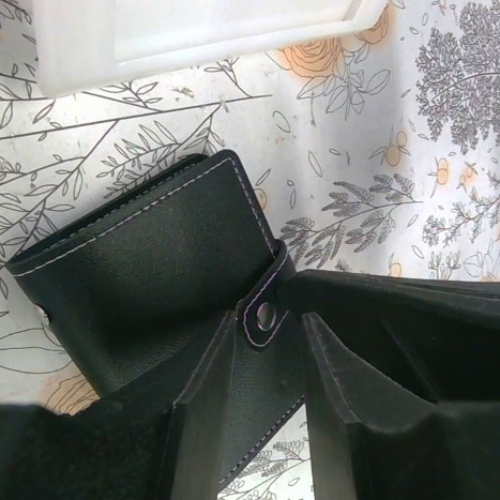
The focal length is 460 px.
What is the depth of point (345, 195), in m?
0.214
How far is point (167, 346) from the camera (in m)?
0.145
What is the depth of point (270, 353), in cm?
16.8
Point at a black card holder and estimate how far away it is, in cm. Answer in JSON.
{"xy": [170, 261], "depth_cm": 14.3}
